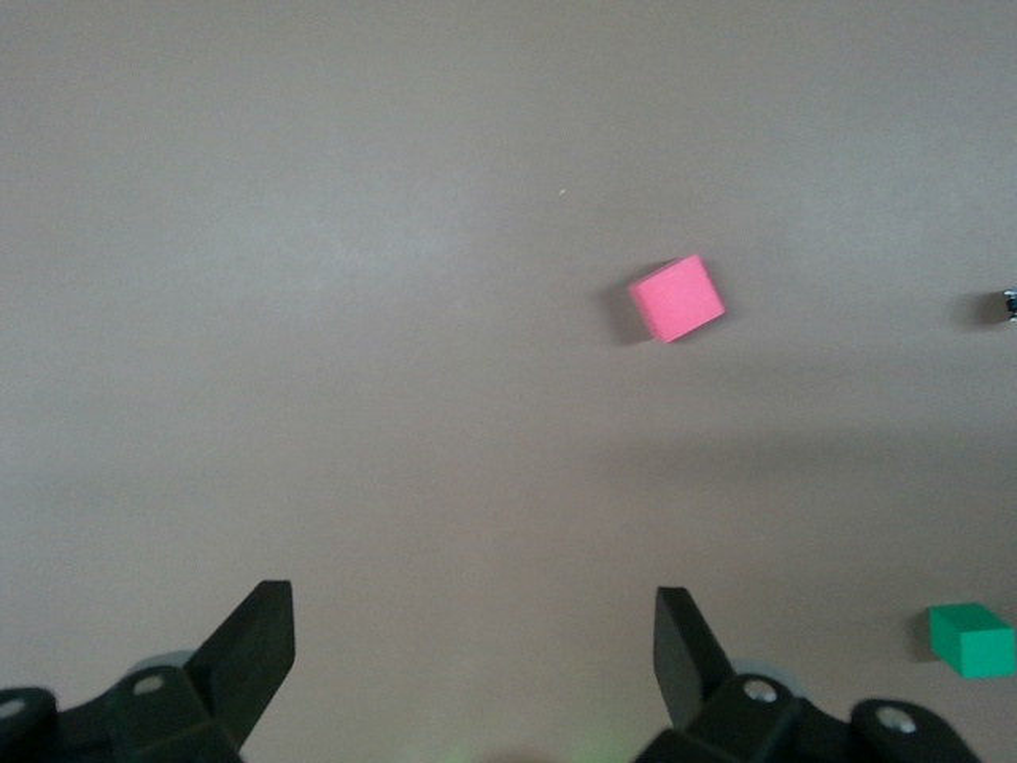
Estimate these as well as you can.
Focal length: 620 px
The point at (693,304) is 5.9 centimeters above the table.
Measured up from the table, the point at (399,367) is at 0.0 centimeters.
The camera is 62.2 centimeters above the table.
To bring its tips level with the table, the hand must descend 47.0 centimeters.
